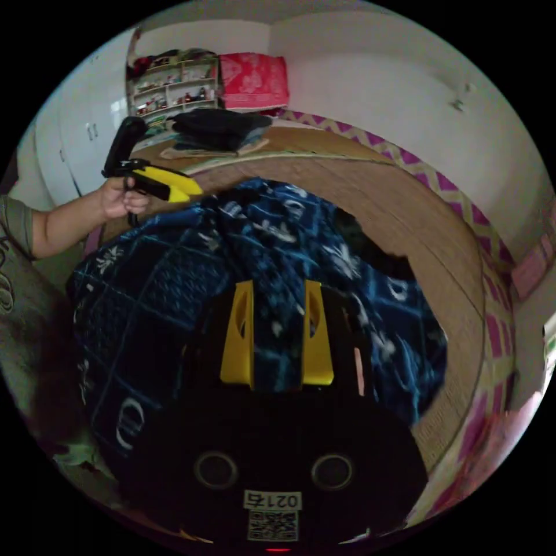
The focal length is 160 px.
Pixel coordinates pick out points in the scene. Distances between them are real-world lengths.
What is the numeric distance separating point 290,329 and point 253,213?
269 millimetres

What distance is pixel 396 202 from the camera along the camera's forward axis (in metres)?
0.56

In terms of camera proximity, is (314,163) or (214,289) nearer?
(214,289)

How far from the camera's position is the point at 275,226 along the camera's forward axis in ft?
1.11

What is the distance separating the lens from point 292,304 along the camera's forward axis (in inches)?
9.83

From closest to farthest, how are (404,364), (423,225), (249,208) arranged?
(404,364) < (249,208) < (423,225)

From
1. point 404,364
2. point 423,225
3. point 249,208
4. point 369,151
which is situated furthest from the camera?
point 369,151

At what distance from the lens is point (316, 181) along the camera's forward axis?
0.52 m

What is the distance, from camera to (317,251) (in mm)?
316

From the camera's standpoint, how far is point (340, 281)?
28.2 cm

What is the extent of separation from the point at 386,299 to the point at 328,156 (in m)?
0.88

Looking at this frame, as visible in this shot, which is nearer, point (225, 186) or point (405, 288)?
point (405, 288)

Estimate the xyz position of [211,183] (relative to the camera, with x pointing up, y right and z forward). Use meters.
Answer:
(0.310, -0.219, 0.440)

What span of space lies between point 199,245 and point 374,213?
1.711 feet

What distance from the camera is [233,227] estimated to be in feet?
1.05

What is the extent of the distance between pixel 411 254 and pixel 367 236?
0.16 meters

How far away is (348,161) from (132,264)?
43.39 inches

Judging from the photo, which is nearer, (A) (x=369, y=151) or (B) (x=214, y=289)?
(B) (x=214, y=289)

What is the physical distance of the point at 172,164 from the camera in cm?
52.1

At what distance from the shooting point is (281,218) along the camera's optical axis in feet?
1.17

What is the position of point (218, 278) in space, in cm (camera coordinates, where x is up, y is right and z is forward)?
(0.5, -10.3, 26.4)

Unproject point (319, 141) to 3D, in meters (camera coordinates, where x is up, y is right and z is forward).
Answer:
(1.086, 0.309, 0.973)

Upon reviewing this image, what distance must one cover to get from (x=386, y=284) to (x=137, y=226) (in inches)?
23.75
